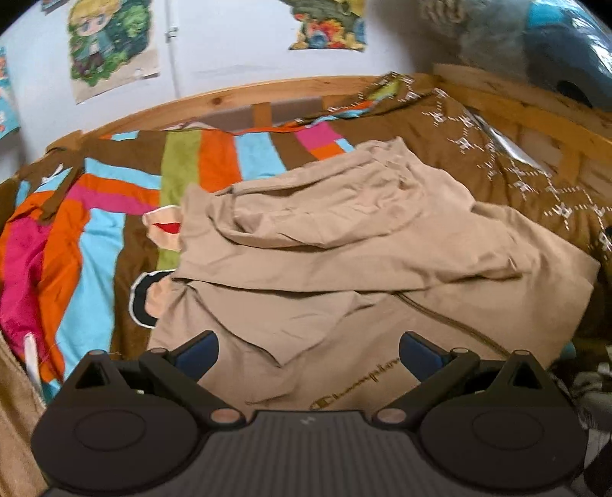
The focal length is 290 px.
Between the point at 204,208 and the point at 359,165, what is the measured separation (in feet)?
0.86

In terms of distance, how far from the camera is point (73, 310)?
0.23m

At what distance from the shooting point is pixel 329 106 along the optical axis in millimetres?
683

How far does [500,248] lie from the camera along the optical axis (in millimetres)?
314

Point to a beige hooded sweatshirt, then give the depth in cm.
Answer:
(344,268), 32.6 cm

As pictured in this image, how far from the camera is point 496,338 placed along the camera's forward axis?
0.22 m

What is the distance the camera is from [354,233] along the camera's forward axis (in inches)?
14.27

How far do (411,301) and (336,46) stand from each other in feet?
2.48

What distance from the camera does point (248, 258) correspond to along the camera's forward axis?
0.35 m

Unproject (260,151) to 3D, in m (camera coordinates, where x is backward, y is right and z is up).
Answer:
(-0.588, -0.108, 0.255)

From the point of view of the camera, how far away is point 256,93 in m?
0.61

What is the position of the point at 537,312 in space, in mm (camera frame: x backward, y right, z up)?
(-229, 247, -50)

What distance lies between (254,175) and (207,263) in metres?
0.26

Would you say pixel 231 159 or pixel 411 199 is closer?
pixel 411 199

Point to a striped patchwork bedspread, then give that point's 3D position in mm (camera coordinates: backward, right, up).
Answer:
[115,214], at (-364, -303, 81)

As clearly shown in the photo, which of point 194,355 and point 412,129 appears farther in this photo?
point 412,129

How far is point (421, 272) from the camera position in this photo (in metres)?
0.31

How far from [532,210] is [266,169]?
502 mm

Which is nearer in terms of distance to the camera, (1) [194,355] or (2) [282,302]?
(1) [194,355]
